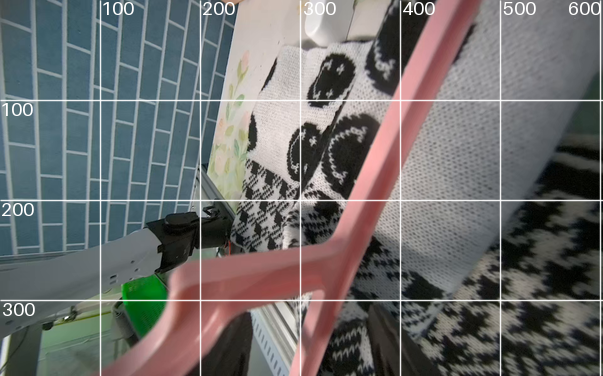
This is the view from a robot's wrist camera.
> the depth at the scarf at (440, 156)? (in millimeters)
about 117 millimeters
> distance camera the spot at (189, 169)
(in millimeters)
about 669 millimeters
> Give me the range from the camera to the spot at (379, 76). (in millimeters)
about 133 millimeters
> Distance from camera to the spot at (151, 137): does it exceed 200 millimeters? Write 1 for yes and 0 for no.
1
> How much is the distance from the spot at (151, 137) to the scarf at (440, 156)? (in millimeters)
about 688 millimeters
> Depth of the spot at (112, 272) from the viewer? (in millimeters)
about 290 millimeters
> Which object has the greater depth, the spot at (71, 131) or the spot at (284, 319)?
the spot at (71, 131)
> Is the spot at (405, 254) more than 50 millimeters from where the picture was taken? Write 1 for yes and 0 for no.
1
